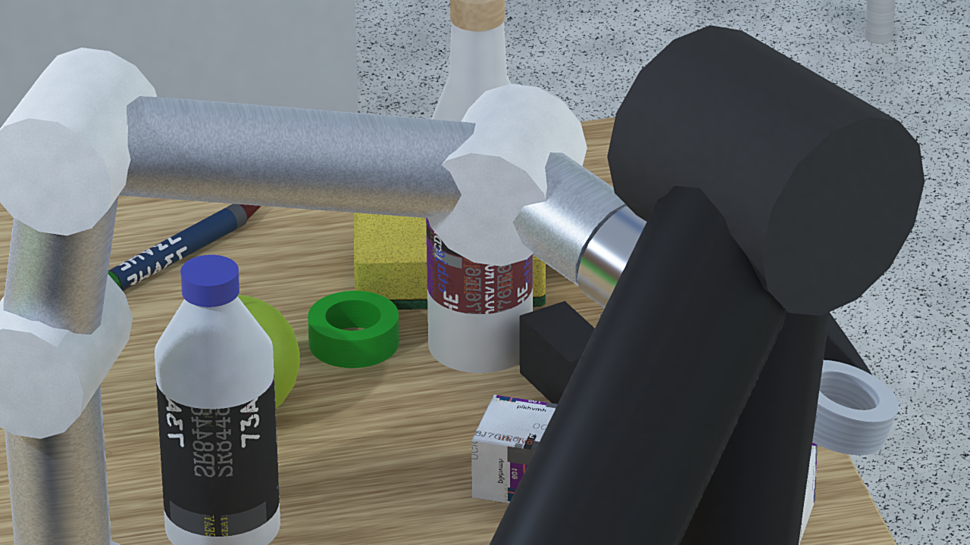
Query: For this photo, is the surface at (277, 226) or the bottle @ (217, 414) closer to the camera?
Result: The bottle @ (217, 414)
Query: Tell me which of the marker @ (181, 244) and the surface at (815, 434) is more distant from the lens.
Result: The marker @ (181, 244)
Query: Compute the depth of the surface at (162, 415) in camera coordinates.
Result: Around 2.14m
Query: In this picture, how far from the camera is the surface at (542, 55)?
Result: Around 3.99m
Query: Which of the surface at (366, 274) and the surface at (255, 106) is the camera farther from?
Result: The surface at (366, 274)
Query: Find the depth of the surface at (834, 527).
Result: Around 2.19m
